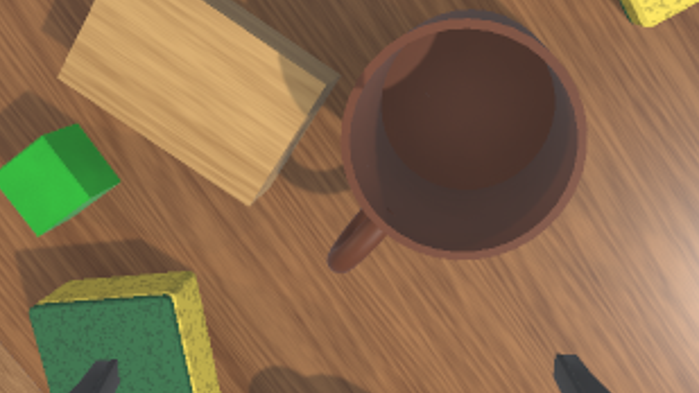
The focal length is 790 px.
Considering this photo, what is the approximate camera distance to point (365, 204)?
268 millimetres

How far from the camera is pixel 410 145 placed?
0.35m

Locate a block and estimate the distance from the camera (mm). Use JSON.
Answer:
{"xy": [195, 73], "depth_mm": 322}

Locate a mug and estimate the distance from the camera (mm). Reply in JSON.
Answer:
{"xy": [460, 141], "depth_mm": 343}

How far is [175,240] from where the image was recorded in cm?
38.2

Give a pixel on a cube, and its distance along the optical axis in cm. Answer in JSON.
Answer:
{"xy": [55, 179], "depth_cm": 34.6}

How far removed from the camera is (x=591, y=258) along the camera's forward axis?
0.35m

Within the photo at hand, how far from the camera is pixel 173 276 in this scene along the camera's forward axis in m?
0.38
